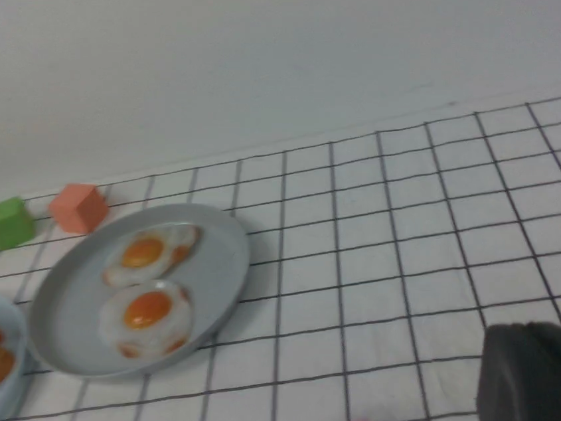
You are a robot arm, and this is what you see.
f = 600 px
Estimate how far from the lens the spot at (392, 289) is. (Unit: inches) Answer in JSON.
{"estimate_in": 17.3}
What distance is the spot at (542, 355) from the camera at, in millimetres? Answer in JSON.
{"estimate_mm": 95}
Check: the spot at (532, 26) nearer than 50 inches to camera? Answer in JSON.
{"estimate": true}
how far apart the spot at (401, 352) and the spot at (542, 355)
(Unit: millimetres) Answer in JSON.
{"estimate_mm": 311}
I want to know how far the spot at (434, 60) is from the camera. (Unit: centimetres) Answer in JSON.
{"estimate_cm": 58.8}
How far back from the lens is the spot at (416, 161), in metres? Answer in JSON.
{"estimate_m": 0.548}
